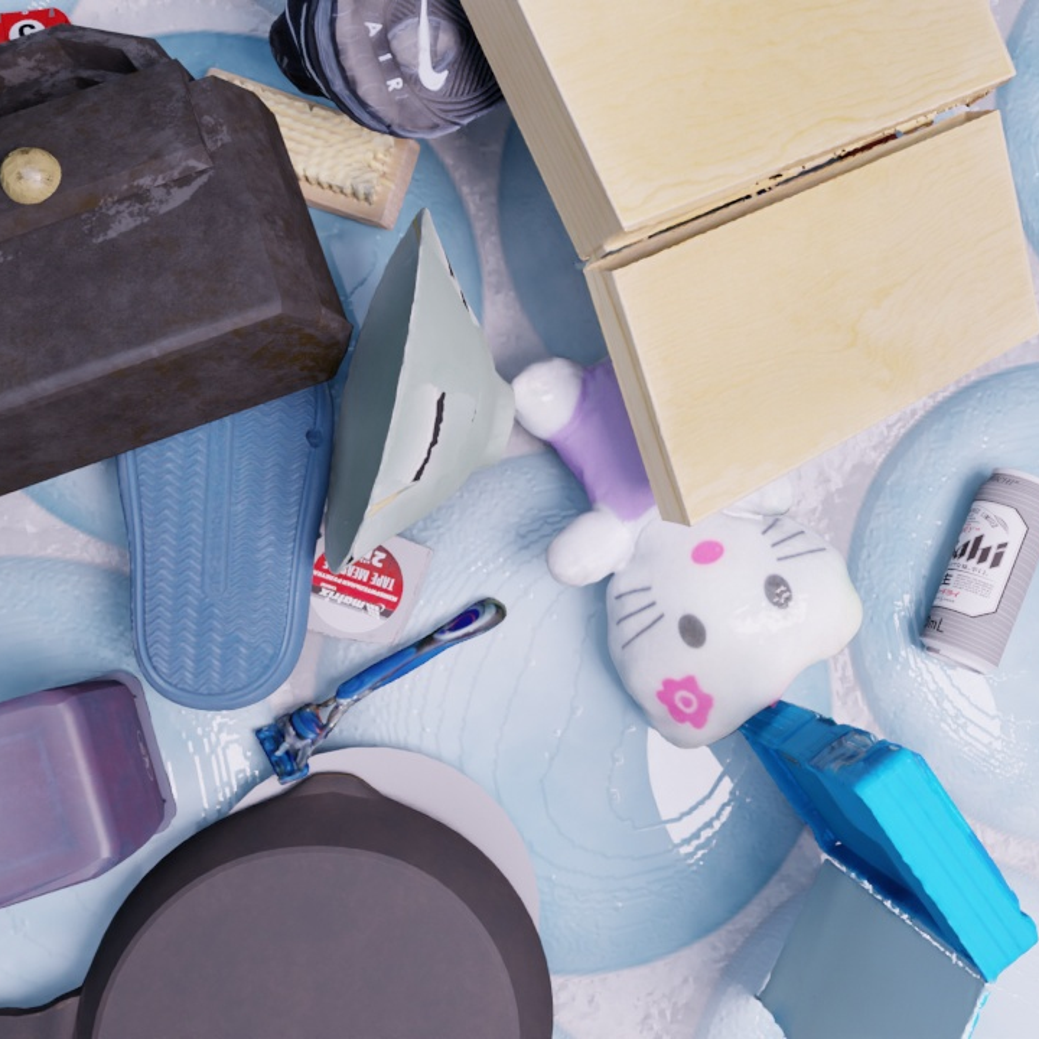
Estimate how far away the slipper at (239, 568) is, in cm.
65.4
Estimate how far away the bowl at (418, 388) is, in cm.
62.4
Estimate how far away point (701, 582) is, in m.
0.63
